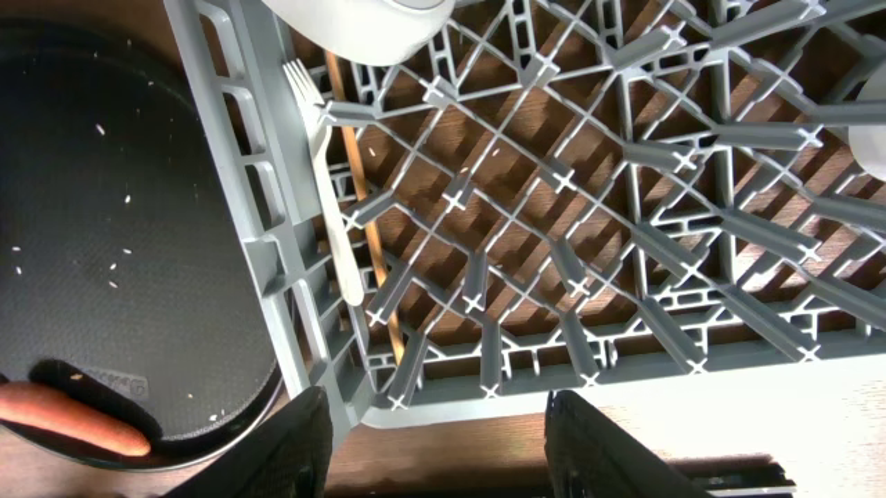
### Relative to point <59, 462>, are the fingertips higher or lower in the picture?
Higher.

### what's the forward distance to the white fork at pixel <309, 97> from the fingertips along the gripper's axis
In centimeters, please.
Approx. 22.0 cm.

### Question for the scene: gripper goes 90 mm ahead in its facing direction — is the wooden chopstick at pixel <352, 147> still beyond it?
Yep.

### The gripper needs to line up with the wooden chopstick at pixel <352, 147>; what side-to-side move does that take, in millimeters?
56 mm to the left.

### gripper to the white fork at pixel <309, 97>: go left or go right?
Left.

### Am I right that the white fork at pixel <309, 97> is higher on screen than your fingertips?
Yep.

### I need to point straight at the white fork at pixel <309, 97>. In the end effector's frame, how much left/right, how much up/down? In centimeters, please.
8.2 cm to the left, then 4.1 cm up.

